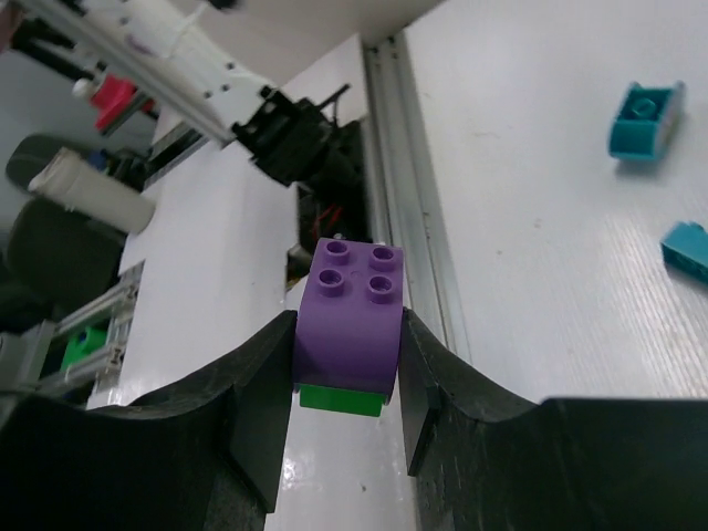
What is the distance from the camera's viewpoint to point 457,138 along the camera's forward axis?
475 millimetres

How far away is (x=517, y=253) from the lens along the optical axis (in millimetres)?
377

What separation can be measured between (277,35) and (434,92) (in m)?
0.304

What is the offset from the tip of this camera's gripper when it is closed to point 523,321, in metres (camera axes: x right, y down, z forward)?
(0.135, 0.028, 0.200)

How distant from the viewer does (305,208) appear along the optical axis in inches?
22.81

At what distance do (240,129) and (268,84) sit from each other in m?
0.052

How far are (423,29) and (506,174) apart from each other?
0.304m

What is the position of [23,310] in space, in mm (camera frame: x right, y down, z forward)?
(-1920, 270, 2423)

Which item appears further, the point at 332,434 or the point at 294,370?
the point at 332,434

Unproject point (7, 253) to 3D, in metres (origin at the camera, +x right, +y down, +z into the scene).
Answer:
(-1.275, -0.031, 1.535)

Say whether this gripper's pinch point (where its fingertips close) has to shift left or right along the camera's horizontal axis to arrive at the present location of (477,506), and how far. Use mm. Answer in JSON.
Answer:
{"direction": "right", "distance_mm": 20}

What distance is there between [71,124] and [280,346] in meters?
2.744

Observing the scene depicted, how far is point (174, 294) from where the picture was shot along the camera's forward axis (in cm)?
69.3

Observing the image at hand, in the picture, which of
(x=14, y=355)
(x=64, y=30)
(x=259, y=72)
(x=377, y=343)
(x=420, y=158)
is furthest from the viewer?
(x=14, y=355)

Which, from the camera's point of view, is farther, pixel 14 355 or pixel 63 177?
pixel 14 355

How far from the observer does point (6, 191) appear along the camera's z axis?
2226 millimetres

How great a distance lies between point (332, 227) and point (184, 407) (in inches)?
18.09

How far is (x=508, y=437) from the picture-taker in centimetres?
4.2

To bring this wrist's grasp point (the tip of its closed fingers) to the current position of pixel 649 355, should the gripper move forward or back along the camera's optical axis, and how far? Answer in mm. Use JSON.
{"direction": "forward", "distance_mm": 140}

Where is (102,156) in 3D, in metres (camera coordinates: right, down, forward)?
(-1.482, -0.601, 2.438)

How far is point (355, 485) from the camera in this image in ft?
1.221

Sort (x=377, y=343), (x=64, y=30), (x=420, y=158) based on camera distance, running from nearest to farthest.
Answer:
1. (x=377, y=343)
2. (x=420, y=158)
3. (x=64, y=30)

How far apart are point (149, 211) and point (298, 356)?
0.855 meters

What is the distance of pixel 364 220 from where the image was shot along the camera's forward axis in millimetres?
495

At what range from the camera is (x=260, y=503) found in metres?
0.094

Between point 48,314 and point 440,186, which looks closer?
point 440,186

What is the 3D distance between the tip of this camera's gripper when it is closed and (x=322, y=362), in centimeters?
2.3
